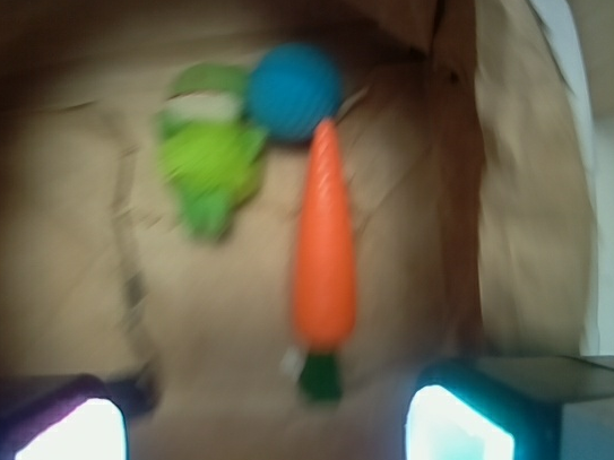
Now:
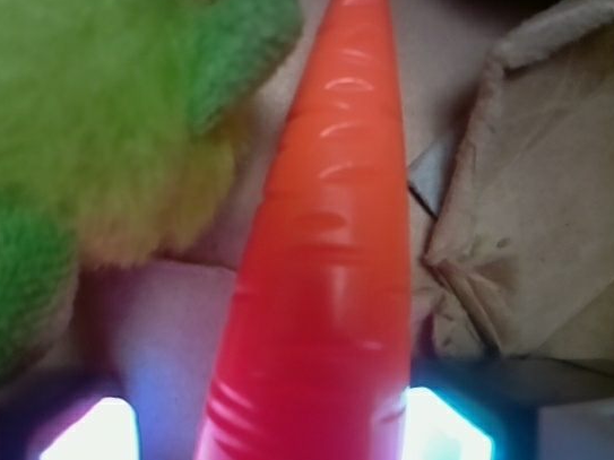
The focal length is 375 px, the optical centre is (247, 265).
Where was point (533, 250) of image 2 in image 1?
[362, 178]
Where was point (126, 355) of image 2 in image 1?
[236, 238]
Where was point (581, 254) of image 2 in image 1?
[382, 175]
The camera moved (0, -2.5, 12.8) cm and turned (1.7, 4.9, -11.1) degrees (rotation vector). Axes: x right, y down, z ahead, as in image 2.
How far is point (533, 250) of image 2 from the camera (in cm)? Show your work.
Match in image 1: (362, 178)
Lens distortion: too large to triangulate
Depth by eye: about 5.8 cm
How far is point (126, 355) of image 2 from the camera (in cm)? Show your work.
Match in image 1: (236, 238)
Lens distortion: small
Corrected for the turn = (236, 238) rotated by (-1.7, -4.9, 11.1) degrees = (208, 244)
Shift in y = 244 - 355 = -111 px
Pixels from centre = 244 - 265 = -21 px
Depth = (focal length * move down - pixels from centre * move ahead) / shift = (375 * (-2.5) - (-21) * 12.8) / (-111) = (-937.5 - (-268.8)) / (-111) = -668.7 / (-111) = 6.0 cm
